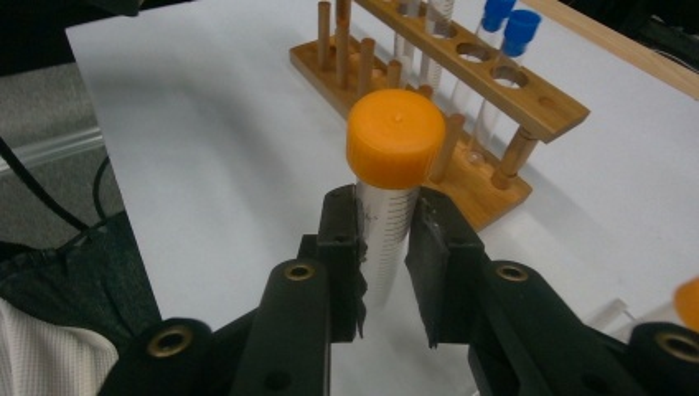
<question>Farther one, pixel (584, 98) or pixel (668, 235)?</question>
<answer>pixel (584, 98)</answer>
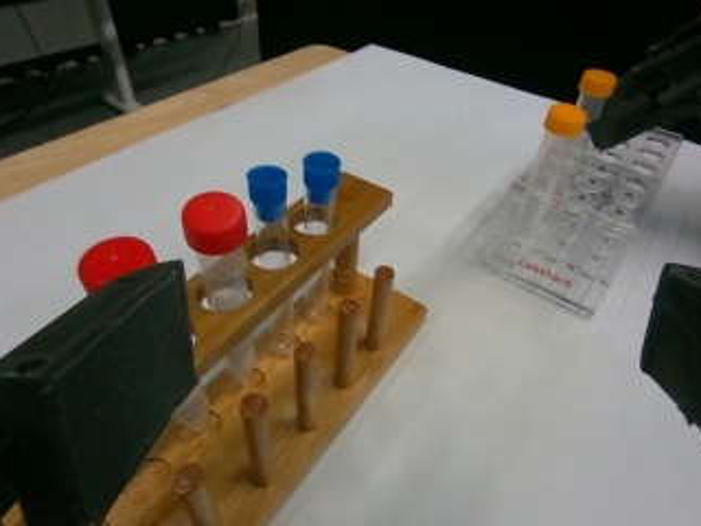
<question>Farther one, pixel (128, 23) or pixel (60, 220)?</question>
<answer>pixel (128, 23)</answer>
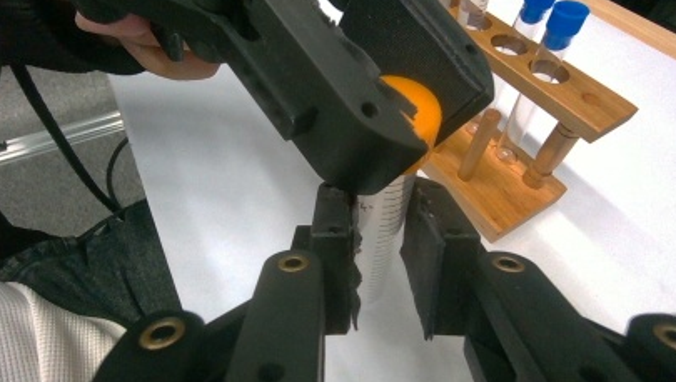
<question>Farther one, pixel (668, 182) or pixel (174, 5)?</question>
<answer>pixel (668, 182)</answer>
